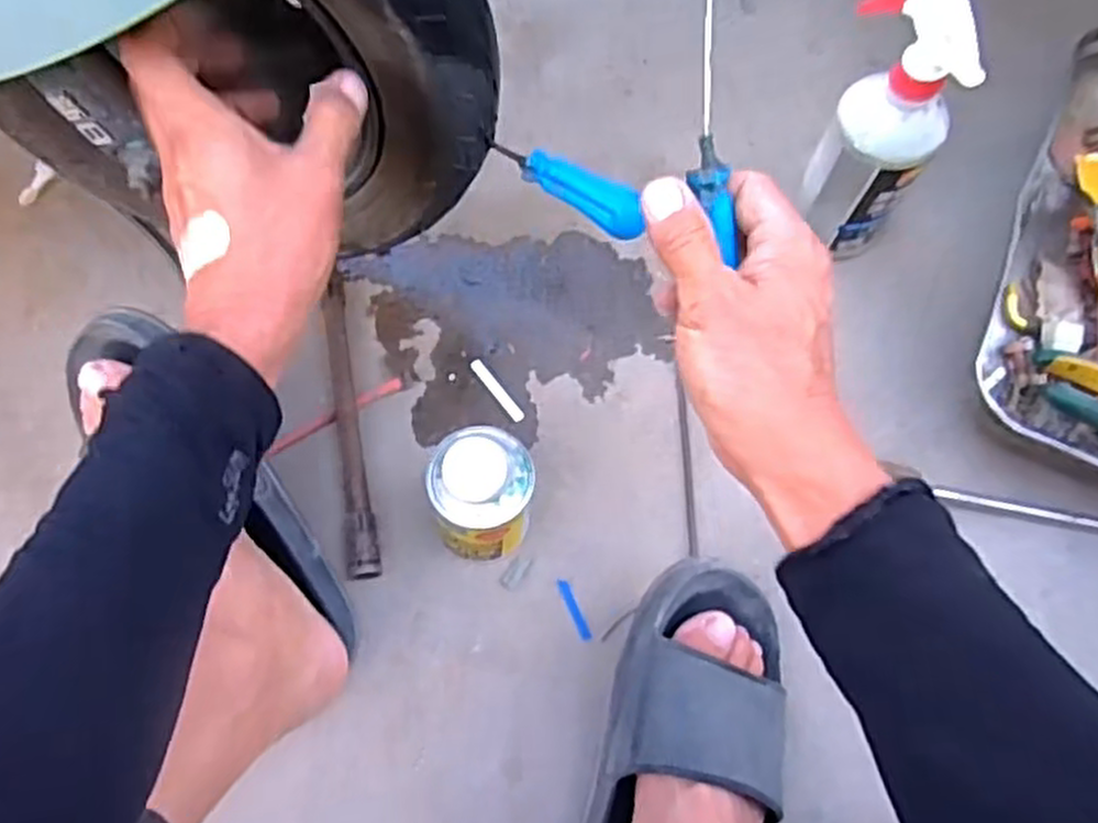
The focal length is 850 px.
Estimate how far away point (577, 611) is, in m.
0.577
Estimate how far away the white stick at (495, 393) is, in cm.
63.3
